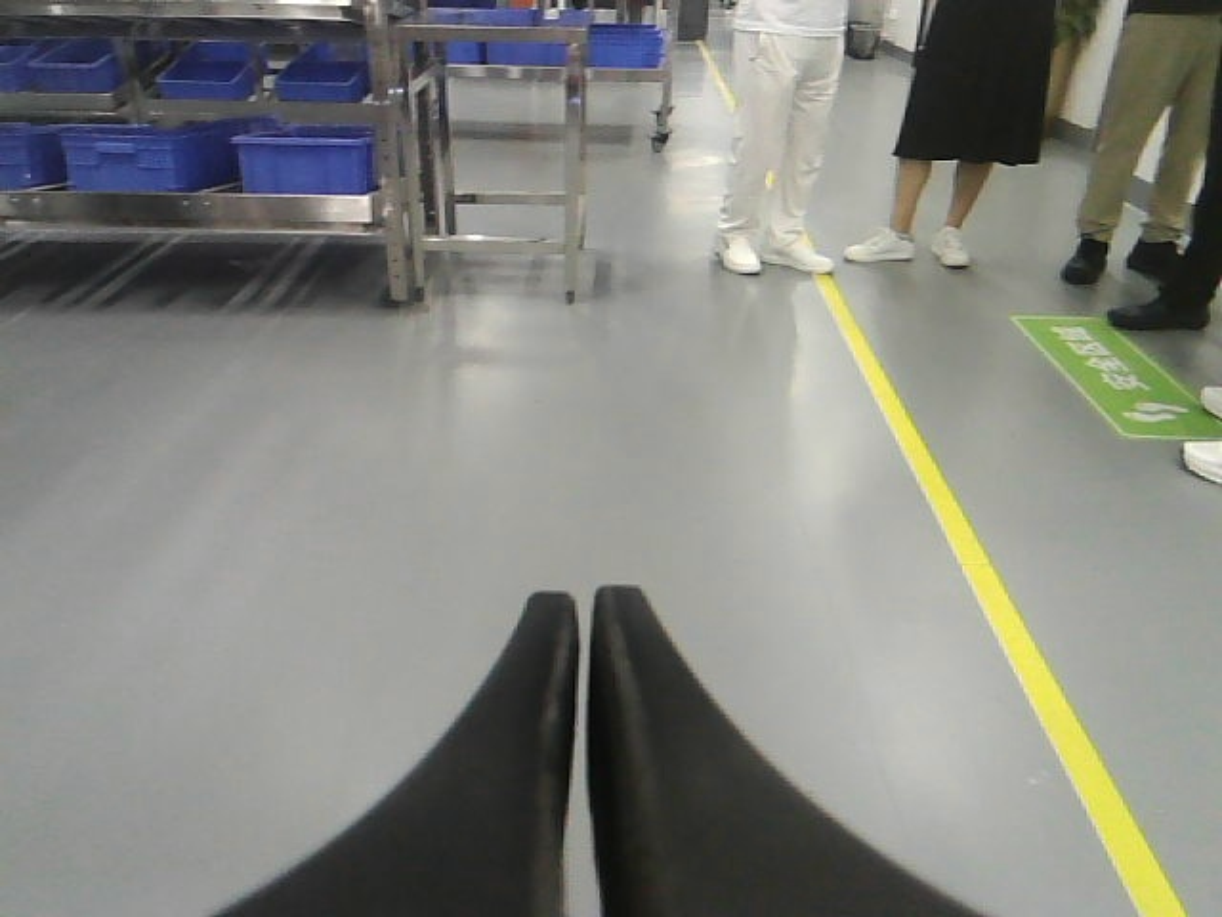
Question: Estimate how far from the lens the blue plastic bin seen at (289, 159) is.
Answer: Its depth is about 2577 millimeters.

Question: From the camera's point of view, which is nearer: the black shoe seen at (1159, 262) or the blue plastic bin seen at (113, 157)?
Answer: Looks like the blue plastic bin.

